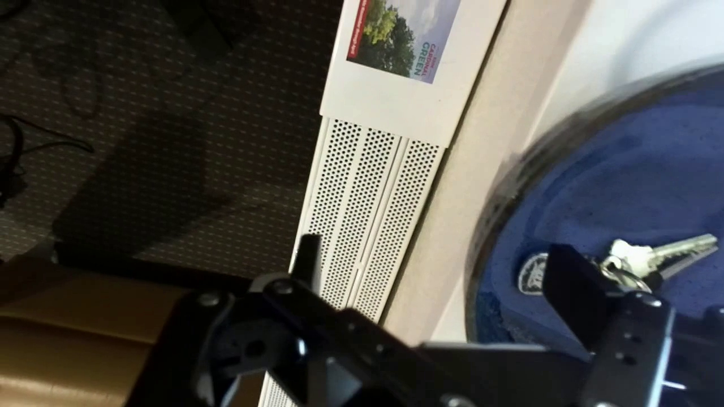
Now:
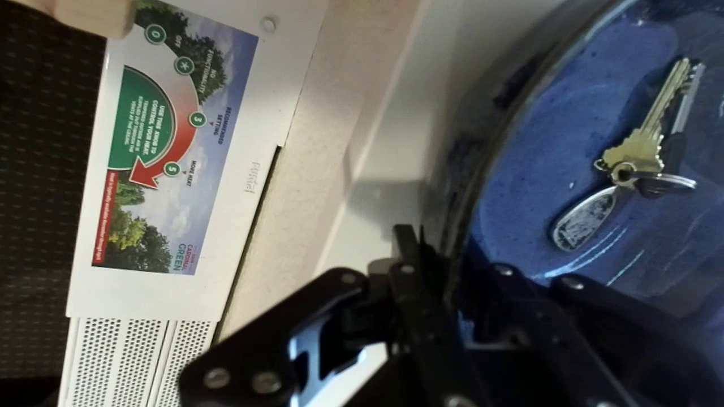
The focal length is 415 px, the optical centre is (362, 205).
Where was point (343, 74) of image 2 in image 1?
out of view
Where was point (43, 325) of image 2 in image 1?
[265, 234]
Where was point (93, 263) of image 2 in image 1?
[347, 57]
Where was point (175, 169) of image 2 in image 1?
out of view
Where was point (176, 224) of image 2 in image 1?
[424, 16]
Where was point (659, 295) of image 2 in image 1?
out of view
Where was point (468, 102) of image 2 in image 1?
out of view
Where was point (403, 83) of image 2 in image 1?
out of view
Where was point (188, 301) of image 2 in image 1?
[422, 116]
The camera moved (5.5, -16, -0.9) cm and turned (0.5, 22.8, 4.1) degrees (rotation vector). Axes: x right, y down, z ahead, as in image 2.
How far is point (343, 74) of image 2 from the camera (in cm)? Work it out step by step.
Match in image 1: out of view, so can't triangulate
Depth ≈ 31.1 cm
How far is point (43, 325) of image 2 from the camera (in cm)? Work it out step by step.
Match in image 1: (265, 234)
Lens distortion: small
Corrected for the turn = (265, 234) rotated by (-0.5, -22.8, -4.1) degrees = (64, 259)
Shift in y = 259 - 325 = -66 px
Pixels from centre = 259 - 205 = 54 px
Depth = (focal length × move down - pixels from centre × move ahead) / shift = (415 × (-16) - 54 × (-0.9)) / (-66) = (-6640 - (-48.6)) / (-66) = -6591.4 / (-66) = 99.9 cm
